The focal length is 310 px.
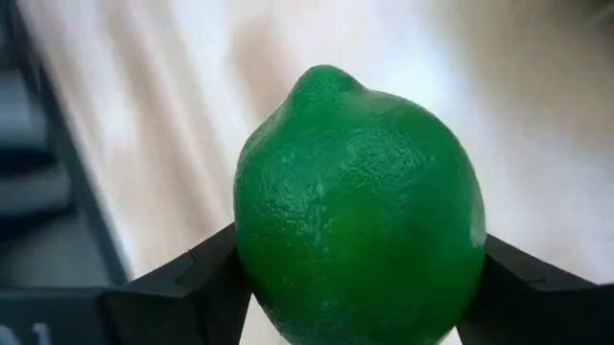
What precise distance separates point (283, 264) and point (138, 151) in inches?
8.08

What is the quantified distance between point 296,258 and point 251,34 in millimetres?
194

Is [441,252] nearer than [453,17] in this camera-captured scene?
Yes

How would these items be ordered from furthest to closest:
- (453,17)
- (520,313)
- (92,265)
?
(92,265) > (453,17) > (520,313)

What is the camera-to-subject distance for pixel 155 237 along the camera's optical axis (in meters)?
0.230

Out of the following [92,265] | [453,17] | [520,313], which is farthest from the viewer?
[92,265]

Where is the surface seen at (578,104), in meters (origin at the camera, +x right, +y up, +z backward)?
(0.175, 0.046, -0.201)

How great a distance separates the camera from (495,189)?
8.23 inches

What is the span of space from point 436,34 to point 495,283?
0.187 meters

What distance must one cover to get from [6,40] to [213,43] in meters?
0.145

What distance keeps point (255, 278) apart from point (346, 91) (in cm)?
4.9

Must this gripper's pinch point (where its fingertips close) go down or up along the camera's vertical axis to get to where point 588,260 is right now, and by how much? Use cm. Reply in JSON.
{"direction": "down", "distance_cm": 3.9}

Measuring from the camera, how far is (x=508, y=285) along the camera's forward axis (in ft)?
0.208

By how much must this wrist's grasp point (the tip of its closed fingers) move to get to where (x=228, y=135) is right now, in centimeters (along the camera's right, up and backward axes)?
(-6.8, 4.7, -11.2)

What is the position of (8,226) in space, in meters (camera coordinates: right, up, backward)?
(-0.232, -0.040, -0.236)

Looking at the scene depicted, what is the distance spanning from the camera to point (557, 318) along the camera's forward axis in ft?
0.172

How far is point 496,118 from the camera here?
20.6 centimetres

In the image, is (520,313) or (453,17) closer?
(520,313)

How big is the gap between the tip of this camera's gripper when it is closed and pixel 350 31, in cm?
15.5

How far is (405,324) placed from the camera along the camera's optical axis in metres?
0.065

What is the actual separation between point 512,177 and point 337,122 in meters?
0.194

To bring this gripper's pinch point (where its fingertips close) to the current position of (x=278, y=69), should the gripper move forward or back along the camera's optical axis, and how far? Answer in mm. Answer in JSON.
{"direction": "forward", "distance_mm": 106}

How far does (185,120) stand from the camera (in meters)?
0.223

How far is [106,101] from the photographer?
226 mm

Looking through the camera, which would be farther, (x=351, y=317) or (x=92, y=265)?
(x=92, y=265)

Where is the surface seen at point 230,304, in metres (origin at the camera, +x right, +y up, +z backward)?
(-0.020, -0.032, -0.077)

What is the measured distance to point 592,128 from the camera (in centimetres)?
20.1
